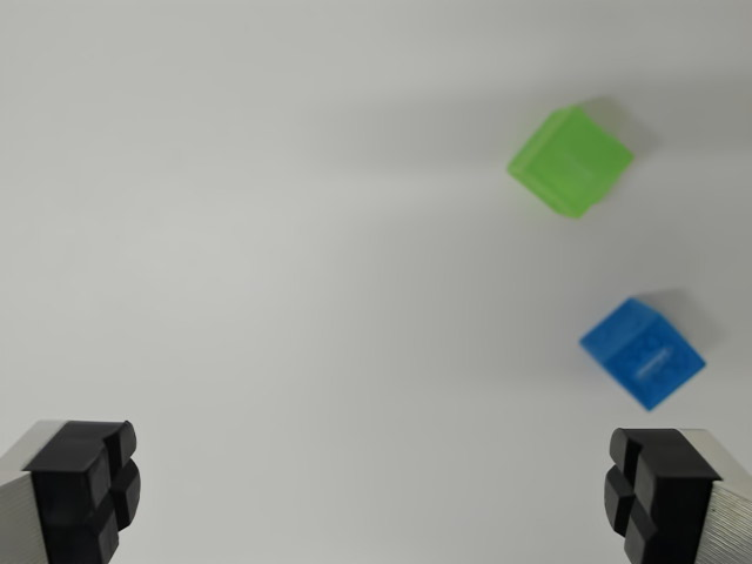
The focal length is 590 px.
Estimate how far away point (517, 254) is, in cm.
46.6
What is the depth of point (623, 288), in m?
0.468
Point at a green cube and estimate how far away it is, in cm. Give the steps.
Pixel: (570, 163)
Endpoints: (536, 133), (606, 192)
Size in pixels = √((606 − 536)² + (192 − 133)²) = 92 px
True size ≈ 6.5 cm
Distance = focal length × true size ÷ size in pixels = 590 × 6.5 ÷ 92 = 41.7 cm
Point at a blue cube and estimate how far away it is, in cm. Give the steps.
Pixel: (636, 343)
Endpoints: (616, 378), (670, 324)
Size in pixels = √((670 − 616)² + (378 − 324)²) = 76 px
True size ≈ 5.4 cm
Distance = focal length × true size ÷ size in pixels = 590 × 5.4 ÷ 76 = 41.9 cm
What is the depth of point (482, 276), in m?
0.470
